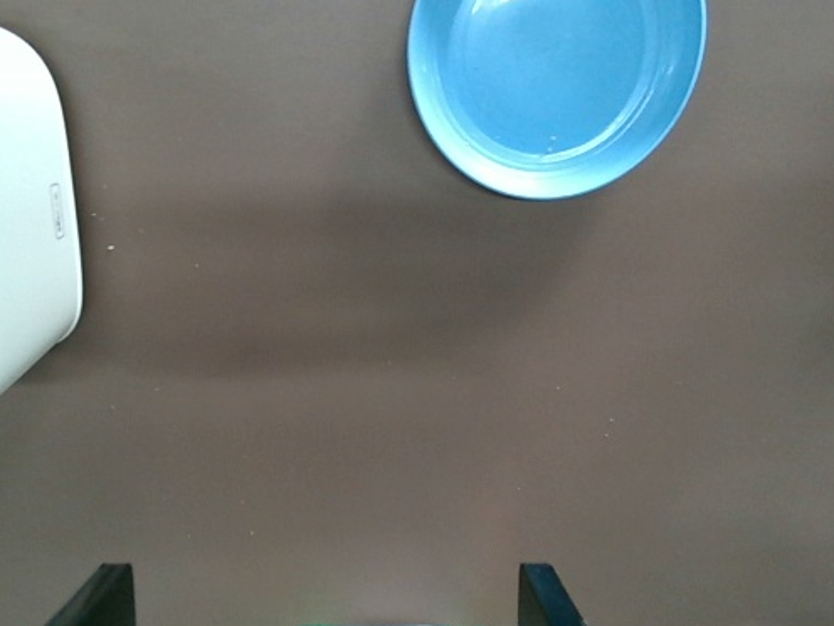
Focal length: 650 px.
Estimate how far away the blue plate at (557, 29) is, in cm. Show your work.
True span ≈ 19.6 cm
Edge pixels: (409, 58), (702, 58)
Span in the image = 702 - 409 = 293 px
Depth = focal length * true span / span in the image = 650 * 19.6 / 293 = 43.5 cm
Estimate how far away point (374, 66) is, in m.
0.453
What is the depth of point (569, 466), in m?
0.590
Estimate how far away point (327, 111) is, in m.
0.464
